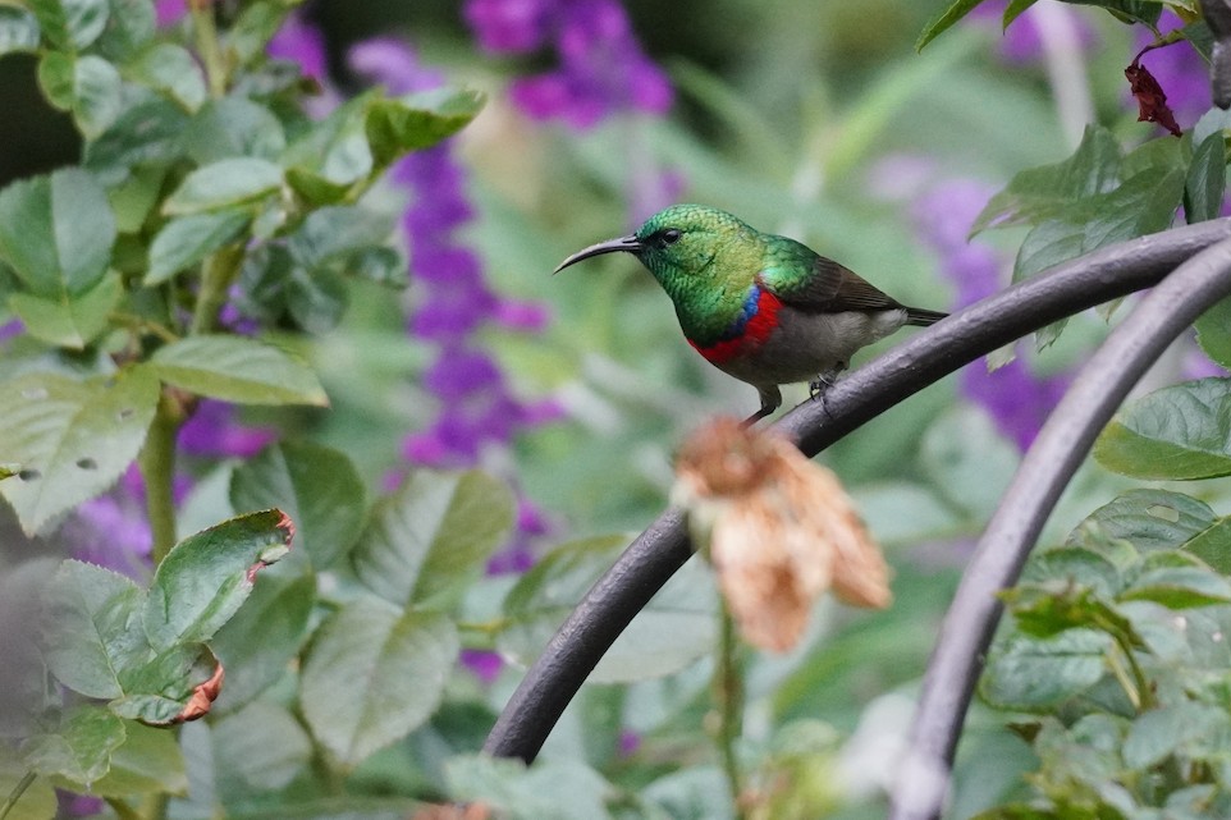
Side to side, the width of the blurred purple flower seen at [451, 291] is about 5 centimeters.
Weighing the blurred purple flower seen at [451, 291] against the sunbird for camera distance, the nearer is the sunbird.
